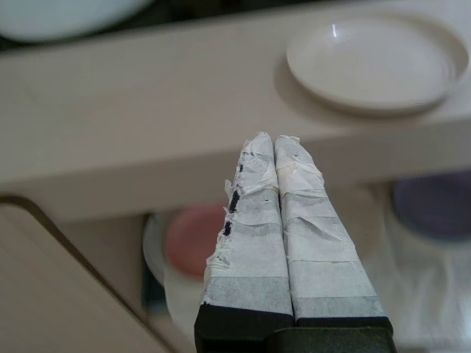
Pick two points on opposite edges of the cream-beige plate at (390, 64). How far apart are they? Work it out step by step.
True span ~ 19.5 cm
Opposite edges: (289, 64), (469, 64)
Apparent span = 469 - 289 = 180 px
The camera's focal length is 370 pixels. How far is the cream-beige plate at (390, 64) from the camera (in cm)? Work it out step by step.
Depth = focal length * true span / apparent span = 370 * 19.5 / 180 = 40.1 cm
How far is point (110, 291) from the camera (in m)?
0.613
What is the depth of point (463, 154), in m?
0.420
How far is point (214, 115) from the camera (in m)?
0.416
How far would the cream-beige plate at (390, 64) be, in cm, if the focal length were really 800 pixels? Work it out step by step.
Depth = focal length * true span / apparent span = 800 * 19.5 / 180 = 86.7 cm
